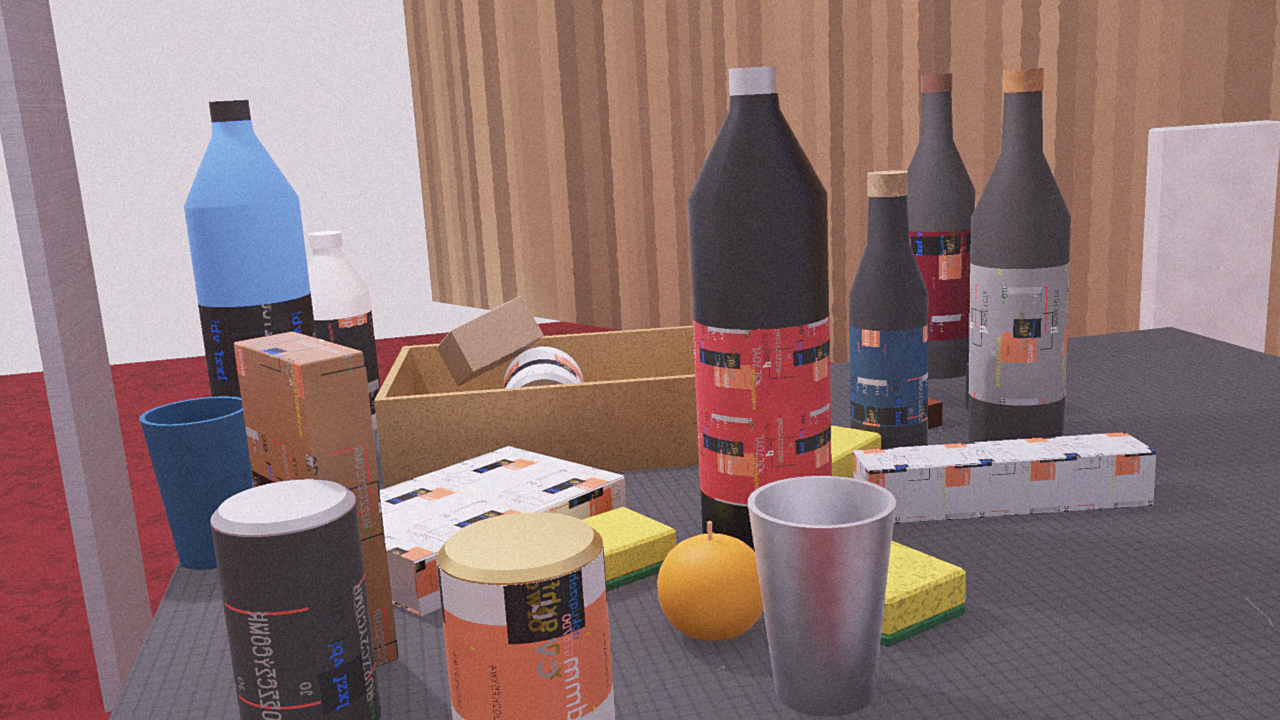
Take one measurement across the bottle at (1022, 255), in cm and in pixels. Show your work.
True size ≈ 7.4 cm
Opposite edges: (971, 254), (1069, 256)
Size in pixels = √((1069 − 971)² + (256 − 254)²) = 98 px
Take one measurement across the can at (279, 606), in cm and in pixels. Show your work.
True size ≈ 6.4 cm
Opposite edges: (224, 613), (366, 596)
Size in pixels = √((366 − 224)² + (613 − 596)²) = 143 px
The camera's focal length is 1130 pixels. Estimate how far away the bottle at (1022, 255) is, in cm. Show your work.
Distance = focal length × true size ÷ size in pixels = 1130 × 7.4 ÷ 98 = 85.3 cm
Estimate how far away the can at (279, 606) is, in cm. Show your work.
Distance = focal length × true size ÷ size in pixels = 1130 × 6.4 ÷ 143 = 50.6 cm
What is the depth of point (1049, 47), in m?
3.63
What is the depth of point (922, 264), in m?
1.13
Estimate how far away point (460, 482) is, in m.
0.81
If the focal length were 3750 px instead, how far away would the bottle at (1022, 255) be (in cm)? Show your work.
Distance = focal length × true size ÷ size in pixels = 3750 × 7.4 ÷ 98 = 283.2 cm
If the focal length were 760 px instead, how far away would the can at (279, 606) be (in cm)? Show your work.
Distance = focal length × true size ÷ size in pixels = 760 × 6.4 ÷ 143 = 34.0 cm
